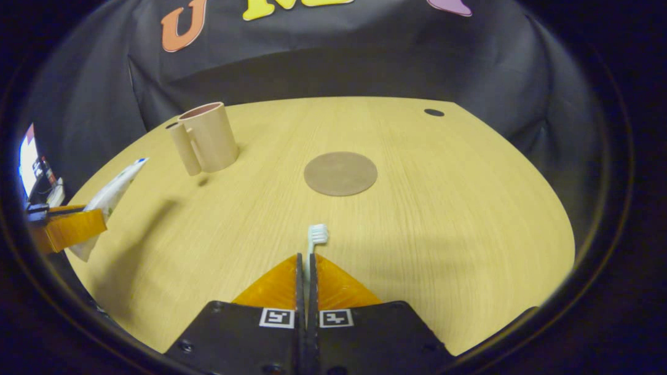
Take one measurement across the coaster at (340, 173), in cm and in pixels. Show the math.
Real span ≈ 9.5 cm
Edge pixels: (303, 173), (377, 173)
Span in pixels = 377 - 303 = 74 px
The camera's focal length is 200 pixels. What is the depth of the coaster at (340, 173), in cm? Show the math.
Distance = focal length × real span / span in pixels = 200 × 9.5 / 74 = 25.7 cm
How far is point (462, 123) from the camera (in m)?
0.355
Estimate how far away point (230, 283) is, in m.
0.134
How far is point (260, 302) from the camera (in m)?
0.079
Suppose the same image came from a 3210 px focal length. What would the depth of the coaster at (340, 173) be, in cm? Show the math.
Distance = focal length × real span / span in pixels = 3210 × 9.5 / 74 = 412.1 cm
